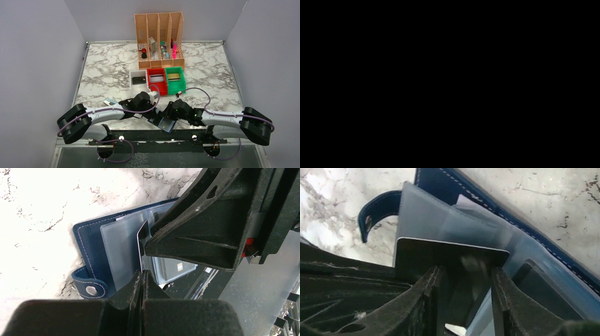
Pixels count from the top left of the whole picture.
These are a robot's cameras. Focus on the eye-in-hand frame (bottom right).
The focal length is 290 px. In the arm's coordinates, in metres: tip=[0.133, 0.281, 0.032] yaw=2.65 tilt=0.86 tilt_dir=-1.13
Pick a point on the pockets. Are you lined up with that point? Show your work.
Pockets: at (447, 218)
Going straight down, the gripper lands at: (468, 273)
Error right in the picture ≈ -0.016 m
Error up in the picture ≈ 0.026 m
Picture right, in the arm's axes = (cos(yaw), sin(yaw)) = (cos(2.65), sin(2.65)) = (-0.882, 0.472)
Picture up, in the arm's axes = (-sin(yaw), cos(yaw)) = (-0.472, -0.882)
Move = error right × picture right + error up × picture up = -0.016 × (-0.882, 0.472) + 0.026 × (-0.472, -0.882) = (0.002, -0.030) m
Target = tip + move = (0.133, 0.281) + (0.002, -0.030) = (0.135, 0.251) m
Length of the move = √(0.002² + (-0.030)²) = 0.030 m
Lined up (within 0.02 m)? 0.030 ≥ 0.02, so no
